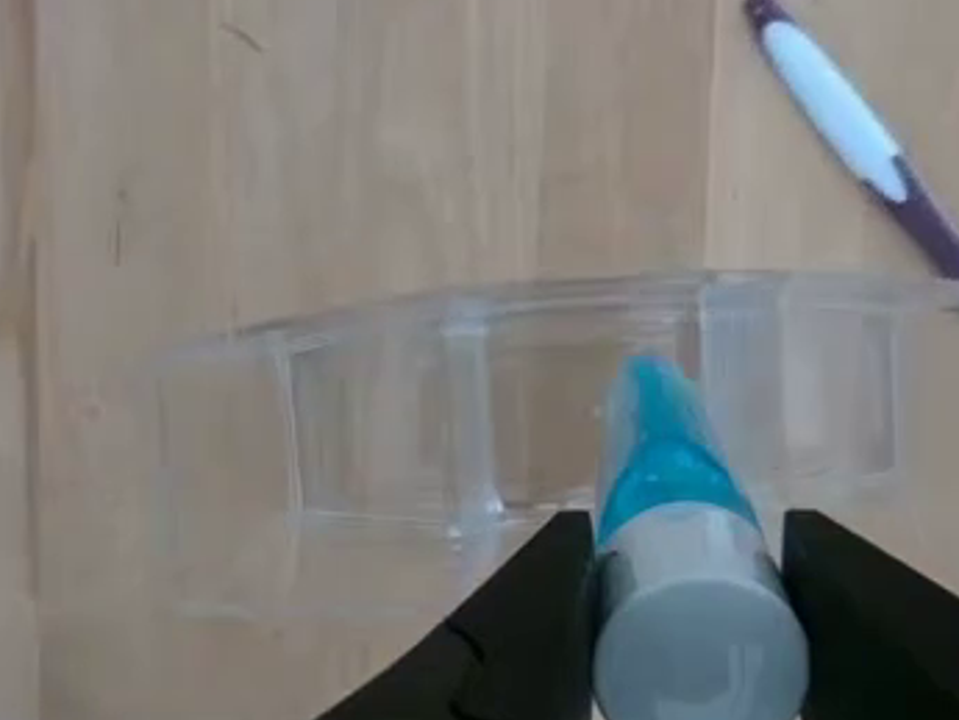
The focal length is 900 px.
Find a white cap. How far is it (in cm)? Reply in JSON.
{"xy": [701, 671], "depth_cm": 8.5}
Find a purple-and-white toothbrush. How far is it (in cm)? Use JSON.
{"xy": [838, 112], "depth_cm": 24.9}
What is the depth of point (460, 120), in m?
0.248
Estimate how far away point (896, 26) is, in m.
0.251
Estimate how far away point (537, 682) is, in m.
0.064
